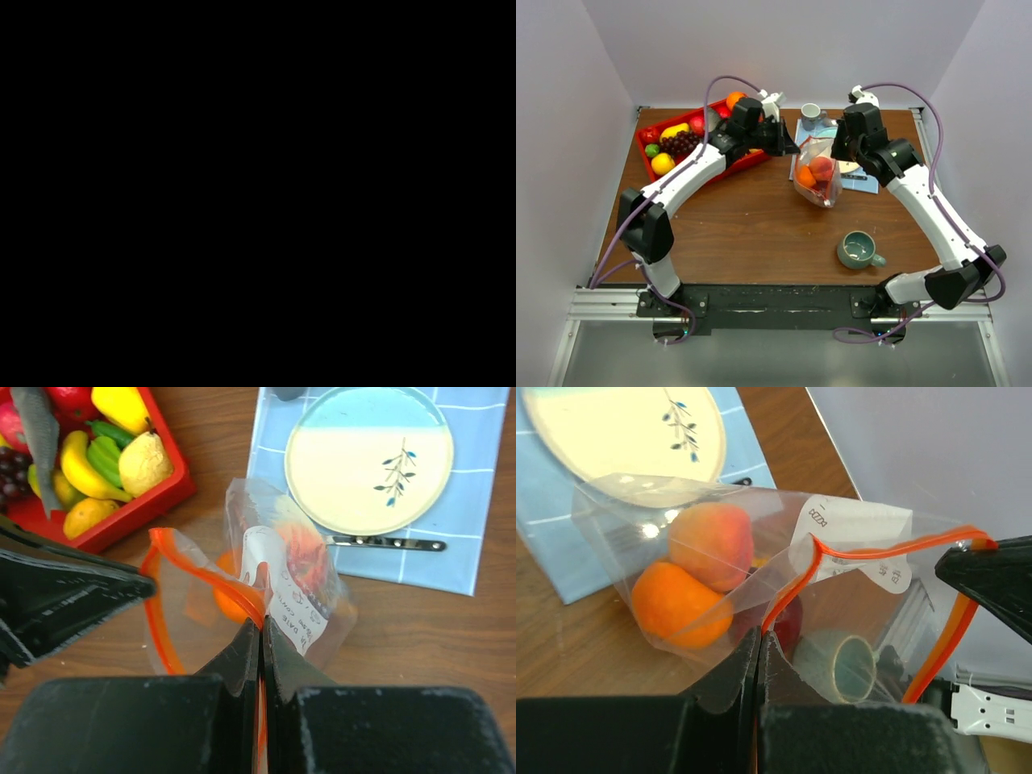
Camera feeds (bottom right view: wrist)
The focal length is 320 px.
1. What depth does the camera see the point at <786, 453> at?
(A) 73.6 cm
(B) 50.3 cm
(B)
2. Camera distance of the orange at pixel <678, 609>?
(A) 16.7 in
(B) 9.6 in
(B)
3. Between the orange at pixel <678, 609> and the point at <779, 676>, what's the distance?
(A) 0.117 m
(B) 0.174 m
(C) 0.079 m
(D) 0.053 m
(B)
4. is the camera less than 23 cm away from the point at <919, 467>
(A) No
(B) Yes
(A)
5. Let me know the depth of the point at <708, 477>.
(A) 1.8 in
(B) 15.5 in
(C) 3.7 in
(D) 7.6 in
(B)
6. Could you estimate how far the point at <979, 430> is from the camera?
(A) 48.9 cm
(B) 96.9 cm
(A)
